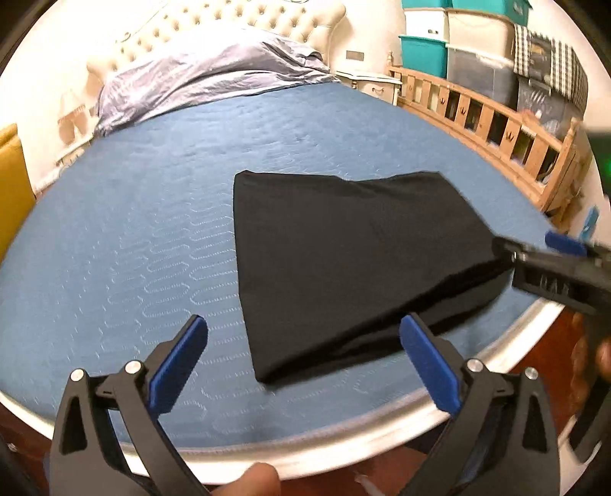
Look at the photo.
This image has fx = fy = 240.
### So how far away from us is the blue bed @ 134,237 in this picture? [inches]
Looks like 11.4 inches.

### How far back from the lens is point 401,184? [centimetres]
About 31.4 centimetres.

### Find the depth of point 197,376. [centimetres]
I'd say 16.9 centimetres.

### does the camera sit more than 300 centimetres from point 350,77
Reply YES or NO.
NO

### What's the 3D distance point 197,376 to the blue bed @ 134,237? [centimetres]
I get 24.4 centimetres.

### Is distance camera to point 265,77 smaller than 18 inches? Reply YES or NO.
NO

